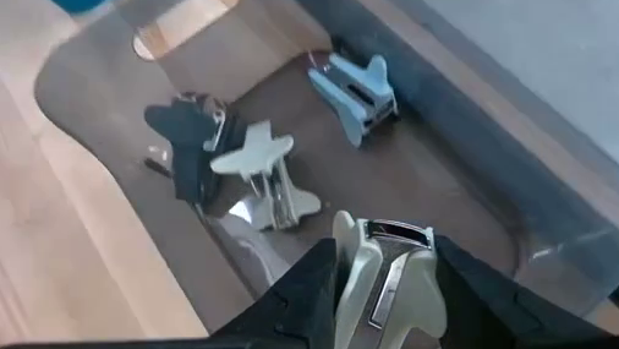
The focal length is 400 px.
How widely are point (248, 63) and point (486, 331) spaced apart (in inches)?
8.71

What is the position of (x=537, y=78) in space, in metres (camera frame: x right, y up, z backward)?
(0.130, 0.055, -0.216)

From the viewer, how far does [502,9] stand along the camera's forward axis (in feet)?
0.781

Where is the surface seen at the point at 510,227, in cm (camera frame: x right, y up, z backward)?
(9.8, -2.6, -18.4)

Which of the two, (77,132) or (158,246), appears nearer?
(158,246)

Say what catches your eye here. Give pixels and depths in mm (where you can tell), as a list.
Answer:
- cream staple remover [382,285]: 99 mm
- white staple remover [262,175]

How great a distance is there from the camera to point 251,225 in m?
0.213

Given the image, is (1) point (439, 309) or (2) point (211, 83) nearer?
(1) point (439, 309)

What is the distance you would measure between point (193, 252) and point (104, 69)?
143mm

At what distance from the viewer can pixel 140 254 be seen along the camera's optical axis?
22.1 cm

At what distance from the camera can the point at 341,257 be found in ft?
0.342

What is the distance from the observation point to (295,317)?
2.53 inches

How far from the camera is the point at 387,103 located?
0.195 metres

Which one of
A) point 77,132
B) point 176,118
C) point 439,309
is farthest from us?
point 77,132

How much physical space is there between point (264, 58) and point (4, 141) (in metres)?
0.171

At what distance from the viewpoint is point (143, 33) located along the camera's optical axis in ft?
0.915

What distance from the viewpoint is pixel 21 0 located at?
1.026ft

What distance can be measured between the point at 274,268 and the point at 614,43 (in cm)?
23.1
